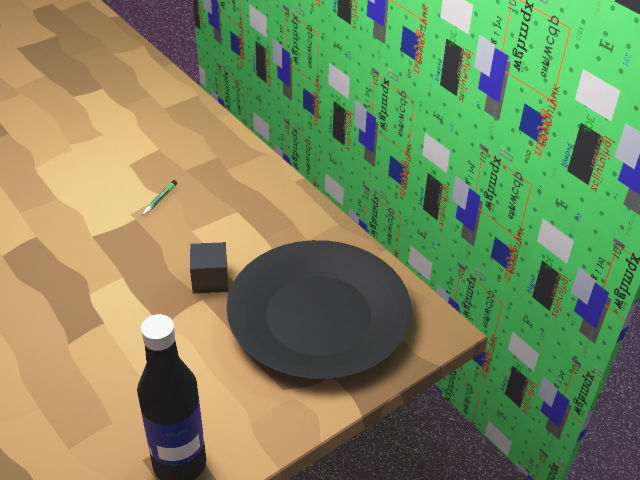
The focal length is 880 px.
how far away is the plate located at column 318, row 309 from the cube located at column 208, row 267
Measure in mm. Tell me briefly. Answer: I get 153 mm.
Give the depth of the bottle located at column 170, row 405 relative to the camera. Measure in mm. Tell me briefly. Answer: About 861 mm from the camera.
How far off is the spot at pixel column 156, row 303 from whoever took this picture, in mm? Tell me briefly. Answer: Its depth is about 1149 mm.
